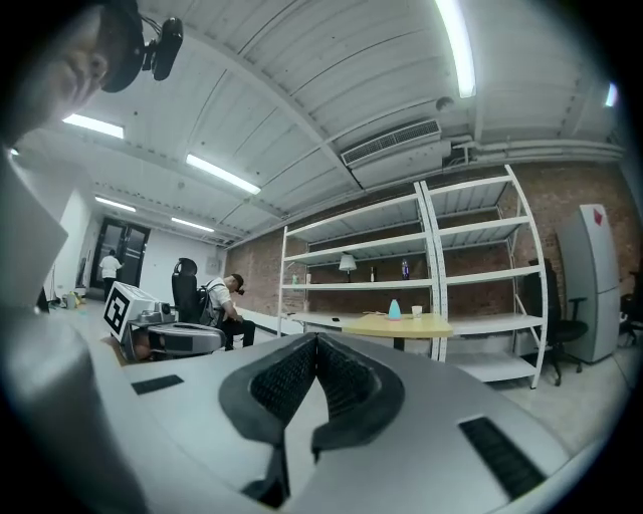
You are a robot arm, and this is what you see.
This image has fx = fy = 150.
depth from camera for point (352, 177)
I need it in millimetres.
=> 2162 mm
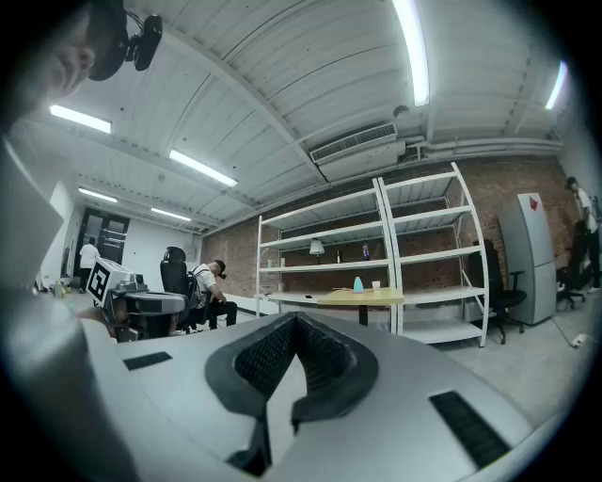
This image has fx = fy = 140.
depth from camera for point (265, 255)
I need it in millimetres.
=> 3178 mm
